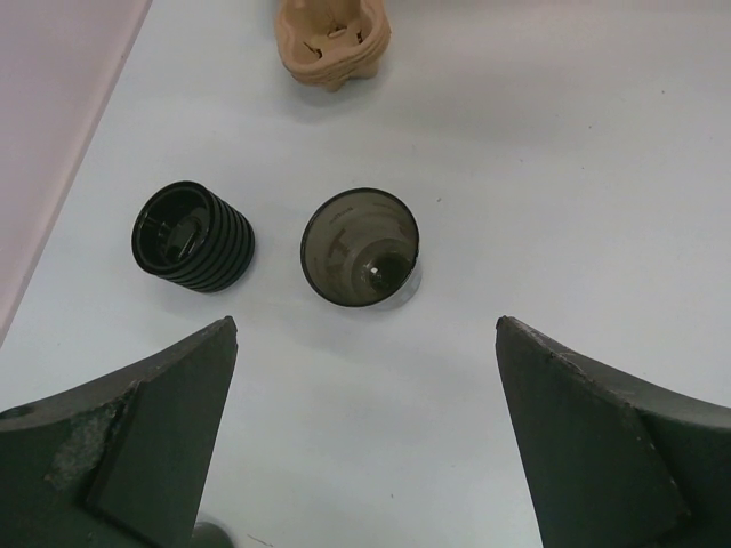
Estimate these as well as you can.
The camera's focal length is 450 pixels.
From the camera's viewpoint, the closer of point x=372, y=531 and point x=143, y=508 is point x=143, y=508.
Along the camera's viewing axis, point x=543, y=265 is 37 centimeters out.
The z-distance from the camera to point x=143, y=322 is 46 centimeters.
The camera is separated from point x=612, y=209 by 37 centimeters.
